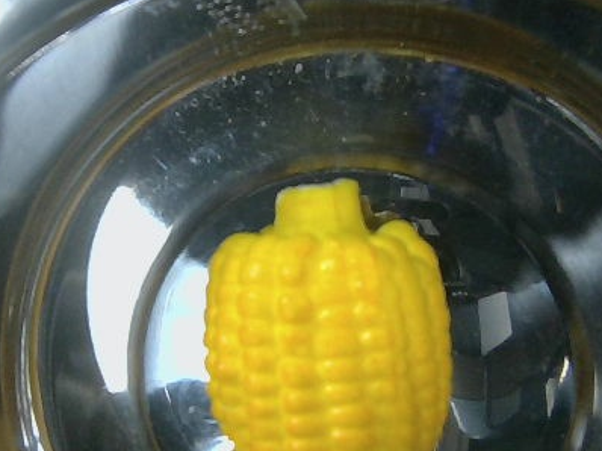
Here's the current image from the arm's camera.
Q: Report the point-to-point distance between pixel (177, 97) and pixel (345, 333). Measure in inches. Number only.
A: 3
Q: Tell me the distance from the camera to pixel (554, 233). Measure in inches. Number only.
A: 7
Q: Give me the depth of pixel (330, 100). Measure in inches. Number only.
A: 8
Q: What is the true 3D distance from pixel (554, 233) to pixel (277, 139) (inches)? Number only.
A: 3
Q: Work out how far pixel (277, 139) is from the camera's viewpoint. Measure in inches. Number only.
A: 8
Q: How far off is pixel (345, 144) from whoever took this picture (inches)? Number only.
A: 8
